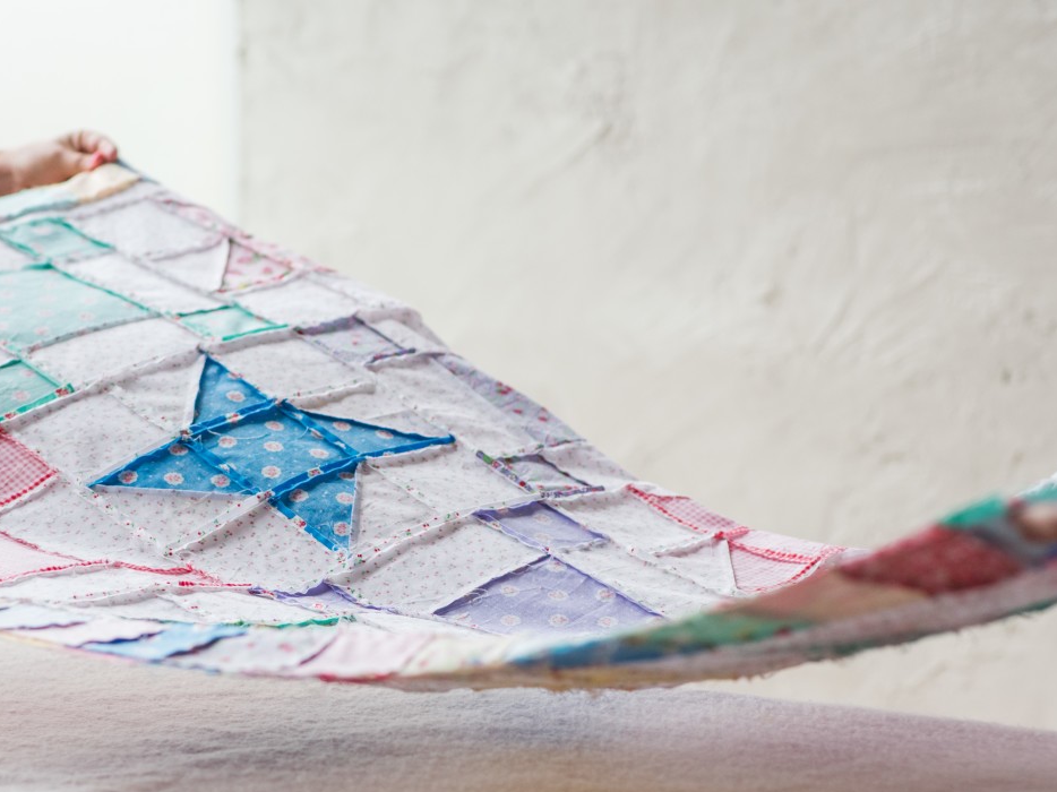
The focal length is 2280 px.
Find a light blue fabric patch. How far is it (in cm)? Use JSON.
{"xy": [268, 454], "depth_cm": 192.6}
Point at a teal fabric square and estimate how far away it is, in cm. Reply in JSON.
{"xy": [32, 307], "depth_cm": 208.8}
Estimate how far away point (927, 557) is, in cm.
133.3
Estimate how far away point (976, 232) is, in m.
3.081
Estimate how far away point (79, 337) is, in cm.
204.8
